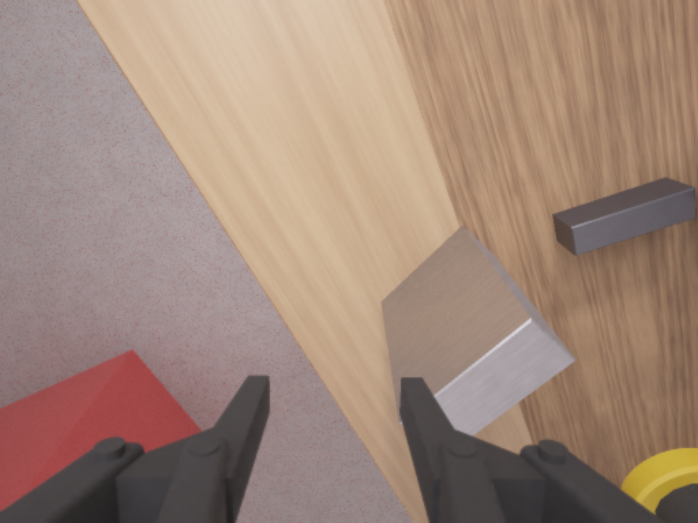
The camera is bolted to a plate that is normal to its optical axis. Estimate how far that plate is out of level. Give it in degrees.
Approx. 25°.
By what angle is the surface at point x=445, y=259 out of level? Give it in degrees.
Approx. 90°.
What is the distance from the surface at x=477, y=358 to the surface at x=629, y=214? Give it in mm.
Approx. 141 millimeters.
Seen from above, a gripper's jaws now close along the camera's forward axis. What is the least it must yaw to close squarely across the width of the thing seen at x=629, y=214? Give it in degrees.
Approx. 20°.
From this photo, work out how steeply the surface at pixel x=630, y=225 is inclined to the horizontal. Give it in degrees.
Approx. 0°.
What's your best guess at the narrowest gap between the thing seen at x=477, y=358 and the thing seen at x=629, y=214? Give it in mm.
Approx. 41 millimeters.
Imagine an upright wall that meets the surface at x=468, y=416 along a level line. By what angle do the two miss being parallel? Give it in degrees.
Approx. 90°.
